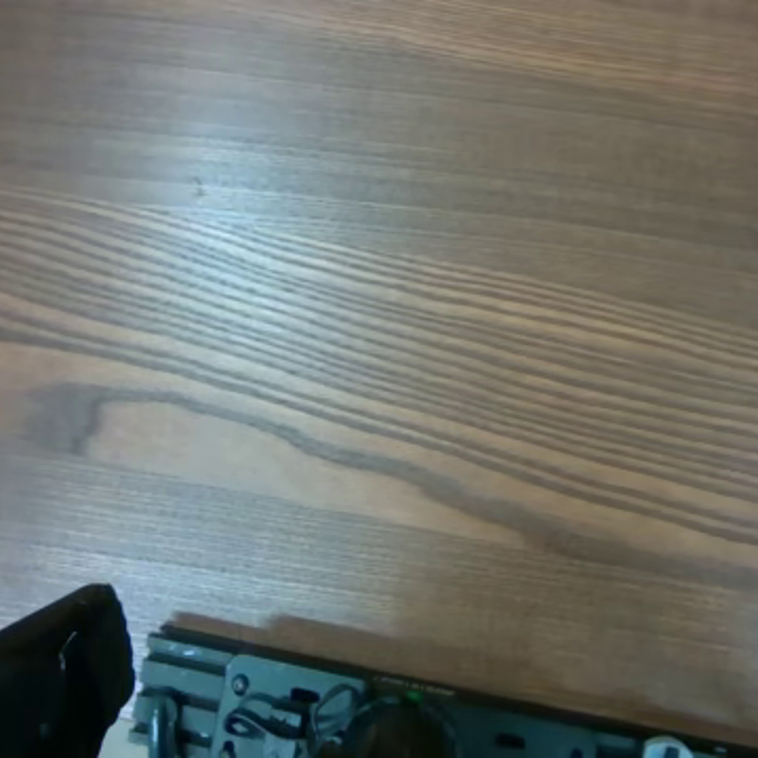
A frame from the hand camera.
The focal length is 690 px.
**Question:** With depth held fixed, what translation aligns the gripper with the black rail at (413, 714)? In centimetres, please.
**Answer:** Left: 2.3 centimeters, down: 23.5 centimeters.

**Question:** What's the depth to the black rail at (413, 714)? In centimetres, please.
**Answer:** 34.8 centimeters.

